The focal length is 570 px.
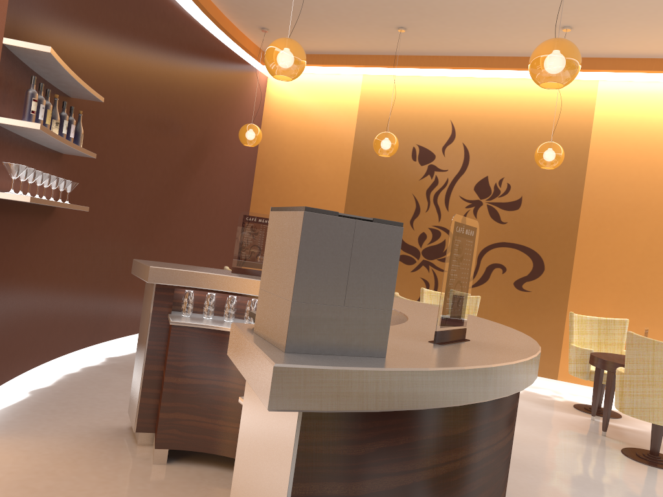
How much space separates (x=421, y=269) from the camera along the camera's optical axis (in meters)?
7.80

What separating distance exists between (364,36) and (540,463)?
5.23 meters

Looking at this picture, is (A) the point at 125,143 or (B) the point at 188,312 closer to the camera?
(B) the point at 188,312

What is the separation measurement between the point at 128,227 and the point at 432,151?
13.5 ft

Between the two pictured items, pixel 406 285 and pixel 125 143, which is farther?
pixel 406 285

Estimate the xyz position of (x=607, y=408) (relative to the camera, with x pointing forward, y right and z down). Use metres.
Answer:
(5.19, 2.49, 1.44)

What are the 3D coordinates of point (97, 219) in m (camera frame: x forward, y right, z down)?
(5.30, -2.16, -0.27)

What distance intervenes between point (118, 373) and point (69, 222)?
1379 mm

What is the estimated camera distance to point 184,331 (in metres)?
3.27

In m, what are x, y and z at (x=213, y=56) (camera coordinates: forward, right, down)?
(7.29, -1.49, -2.44)

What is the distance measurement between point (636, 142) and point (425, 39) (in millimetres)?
2851

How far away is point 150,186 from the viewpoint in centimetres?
628

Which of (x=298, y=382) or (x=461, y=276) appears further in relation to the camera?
(x=461, y=276)

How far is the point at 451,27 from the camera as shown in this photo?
6.48 meters

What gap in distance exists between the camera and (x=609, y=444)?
16.2ft

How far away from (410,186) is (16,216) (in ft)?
17.1

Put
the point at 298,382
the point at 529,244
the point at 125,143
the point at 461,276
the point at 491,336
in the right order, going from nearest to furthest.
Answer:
the point at 298,382 → the point at 461,276 → the point at 491,336 → the point at 125,143 → the point at 529,244

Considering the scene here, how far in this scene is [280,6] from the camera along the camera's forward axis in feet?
21.5

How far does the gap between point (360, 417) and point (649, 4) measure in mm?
5621

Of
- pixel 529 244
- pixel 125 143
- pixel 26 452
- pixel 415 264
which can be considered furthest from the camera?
pixel 415 264

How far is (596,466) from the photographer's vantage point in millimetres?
4309

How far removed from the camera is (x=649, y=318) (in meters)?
6.84

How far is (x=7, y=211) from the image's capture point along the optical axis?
367 cm
